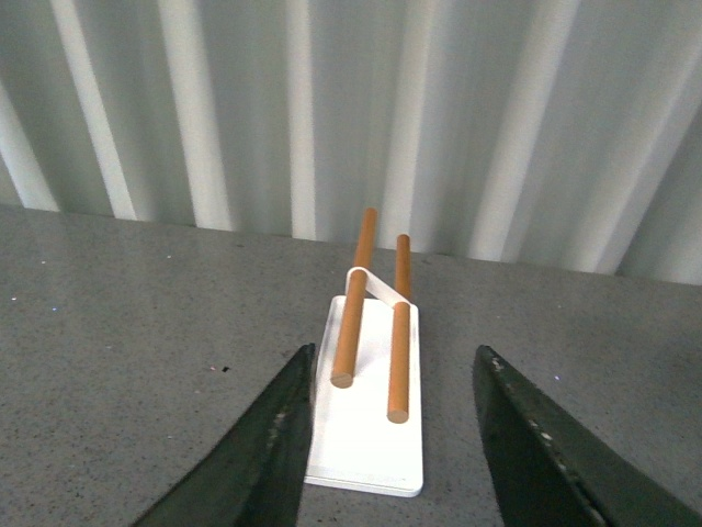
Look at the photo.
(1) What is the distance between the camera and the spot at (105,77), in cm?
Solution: 57 cm
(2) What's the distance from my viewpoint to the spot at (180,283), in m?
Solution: 0.57 m
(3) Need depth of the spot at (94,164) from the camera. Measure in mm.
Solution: 670 mm
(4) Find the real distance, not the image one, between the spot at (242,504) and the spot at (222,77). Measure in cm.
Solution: 60 cm
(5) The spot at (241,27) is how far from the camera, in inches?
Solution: 21 in
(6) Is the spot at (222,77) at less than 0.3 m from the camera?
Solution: No
